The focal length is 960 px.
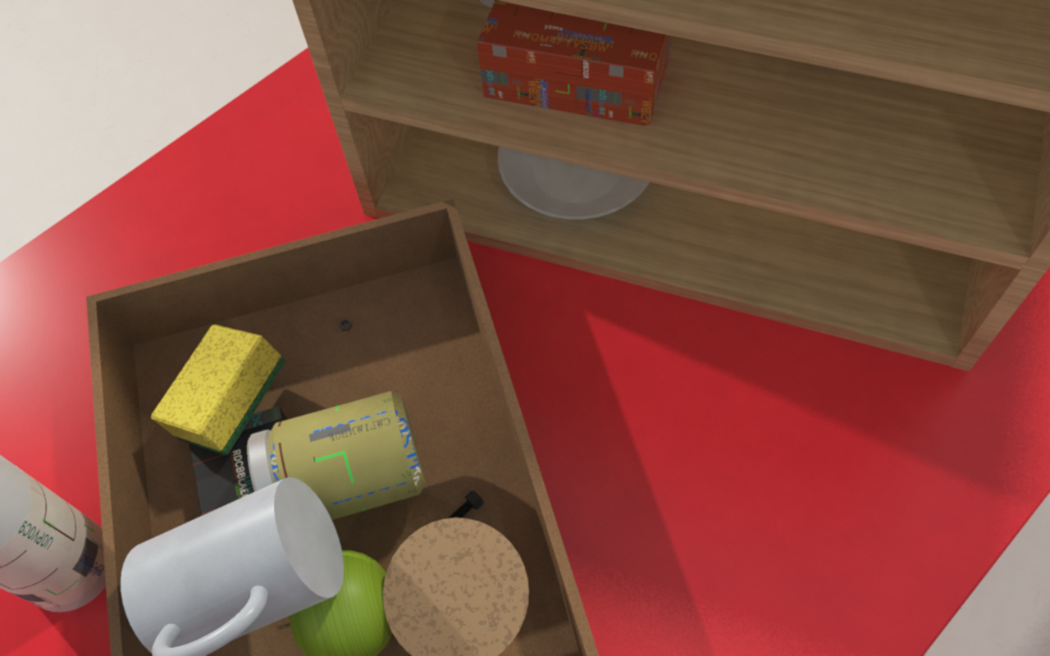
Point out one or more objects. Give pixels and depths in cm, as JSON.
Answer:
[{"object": "bolt", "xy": [467, 505], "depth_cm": 72.0}, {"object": "mug", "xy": [232, 571], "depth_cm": 57.0}]

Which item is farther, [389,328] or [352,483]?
[389,328]

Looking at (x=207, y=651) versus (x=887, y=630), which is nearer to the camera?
(x=207, y=651)

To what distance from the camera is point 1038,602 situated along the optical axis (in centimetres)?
153.5

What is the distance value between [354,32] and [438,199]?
178 mm

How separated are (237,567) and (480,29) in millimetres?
449

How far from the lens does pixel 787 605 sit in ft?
2.239

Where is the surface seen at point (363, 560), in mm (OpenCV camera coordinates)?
(-109, 158, 650)

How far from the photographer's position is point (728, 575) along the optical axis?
2.281 feet

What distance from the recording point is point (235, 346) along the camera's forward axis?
72.3 centimetres

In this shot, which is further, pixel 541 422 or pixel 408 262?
pixel 408 262

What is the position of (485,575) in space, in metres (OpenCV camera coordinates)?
(-0.026, 0.163, 0.633)

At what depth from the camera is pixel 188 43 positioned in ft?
7.433

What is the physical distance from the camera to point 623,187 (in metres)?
0.844

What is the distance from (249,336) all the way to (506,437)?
211mm

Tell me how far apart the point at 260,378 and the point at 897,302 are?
511 mm

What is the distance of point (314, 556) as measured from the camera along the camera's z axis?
597 millimetres

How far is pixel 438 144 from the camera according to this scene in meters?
0.892
